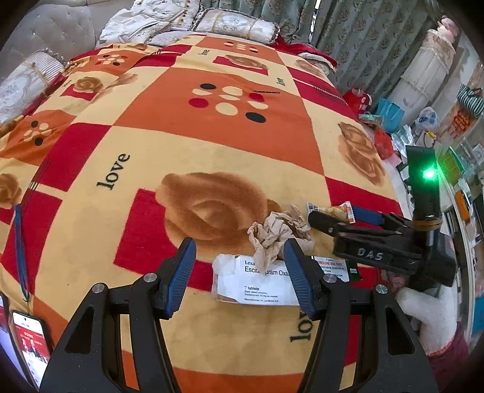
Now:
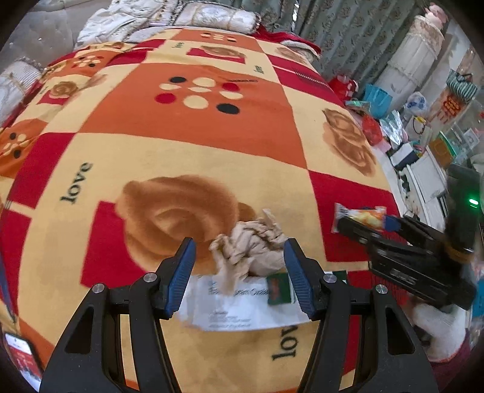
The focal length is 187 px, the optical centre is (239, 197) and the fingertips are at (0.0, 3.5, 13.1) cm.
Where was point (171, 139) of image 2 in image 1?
[205, 140]
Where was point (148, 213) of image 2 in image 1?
[187, 203]
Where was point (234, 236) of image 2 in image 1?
[268, 223]
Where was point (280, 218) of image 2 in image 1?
[303, 213]
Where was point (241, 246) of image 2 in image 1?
[275, 231]
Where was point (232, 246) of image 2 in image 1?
[266, 231]
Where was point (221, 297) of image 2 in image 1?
[254, 274]
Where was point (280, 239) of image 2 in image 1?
[304, 229]
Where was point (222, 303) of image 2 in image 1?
[255, 280]
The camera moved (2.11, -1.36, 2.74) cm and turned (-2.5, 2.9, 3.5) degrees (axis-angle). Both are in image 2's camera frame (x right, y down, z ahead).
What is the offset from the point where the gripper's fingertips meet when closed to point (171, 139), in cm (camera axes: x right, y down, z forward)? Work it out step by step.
Match in image 1: (205, 140)
Lens distortion: too large to triangulate
Estimated depth: about 20.7 cm
Right of the camera: about -8.3 cm
Down from the camera: about -7.0 cm
Offset = (right, down, depth) - fingertips = (-8.3, -7.0, 20.7) - (0.0, 3.5, 13.1) = (-8.3, -10.5, 7.6) cm
Between the fingers? no
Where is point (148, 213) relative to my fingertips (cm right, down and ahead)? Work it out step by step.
Match in image 1: (187, 203)
Lens distortion: too large to triangulate
Estimated depth: about 15.9 cm
Right of the camera: about -8.4 cm
Down from the camera: about 1.4 cm
Offset = (right, down, depth) - fingertips = (-8.4, 1.4, 15.9) - (0.0, 3.5, 13.1) = (-8.4, -2.1, 2.8) cm
Between the fingers? no
